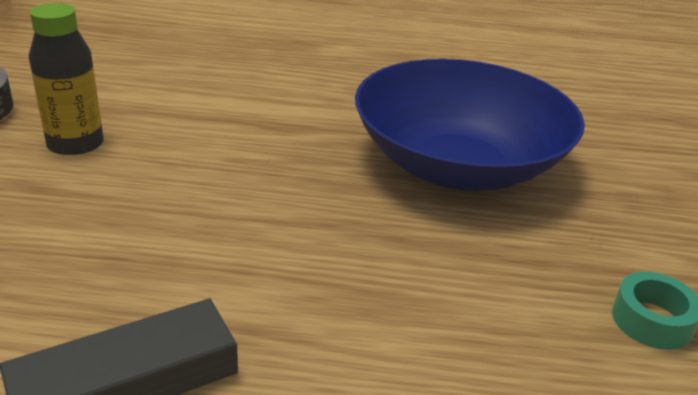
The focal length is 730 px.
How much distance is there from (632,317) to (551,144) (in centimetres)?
18.1

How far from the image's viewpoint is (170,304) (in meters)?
0.431

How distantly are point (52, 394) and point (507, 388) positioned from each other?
0.757 feet

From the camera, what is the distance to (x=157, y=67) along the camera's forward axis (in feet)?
2.280

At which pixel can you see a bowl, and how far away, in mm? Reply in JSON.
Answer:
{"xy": [467, 122], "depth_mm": 623}

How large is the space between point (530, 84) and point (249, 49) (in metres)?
0.290

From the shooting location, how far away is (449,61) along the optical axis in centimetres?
62.6

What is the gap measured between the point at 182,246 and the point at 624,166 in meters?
0.358

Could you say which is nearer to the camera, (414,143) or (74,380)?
(74,380)

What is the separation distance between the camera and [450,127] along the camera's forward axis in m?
0.620

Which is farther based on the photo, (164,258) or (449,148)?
(449,148)

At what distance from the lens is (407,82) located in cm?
61.8

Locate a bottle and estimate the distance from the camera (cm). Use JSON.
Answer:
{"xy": [64, 81], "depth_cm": 52.5}

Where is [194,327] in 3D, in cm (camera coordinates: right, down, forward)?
(-8.1, 6.8, 38.4)

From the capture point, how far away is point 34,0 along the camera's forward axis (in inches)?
32.14

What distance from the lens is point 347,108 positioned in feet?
2.132

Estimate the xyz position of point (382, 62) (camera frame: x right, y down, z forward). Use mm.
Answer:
(34, -136, 736)

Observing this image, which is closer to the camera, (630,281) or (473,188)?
(630,281)

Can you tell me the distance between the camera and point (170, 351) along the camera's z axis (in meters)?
0.369
